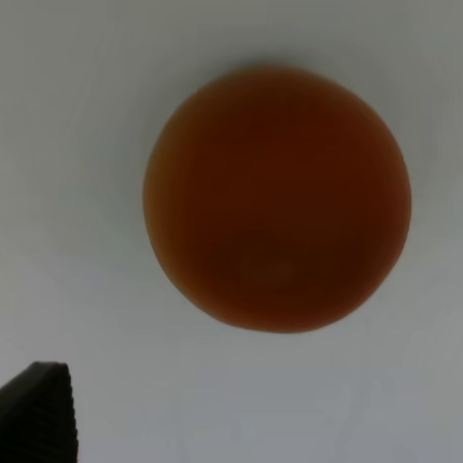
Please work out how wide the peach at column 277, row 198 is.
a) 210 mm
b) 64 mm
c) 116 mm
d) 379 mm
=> b) 64 mm
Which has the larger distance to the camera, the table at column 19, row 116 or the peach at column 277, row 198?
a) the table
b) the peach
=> a) the table
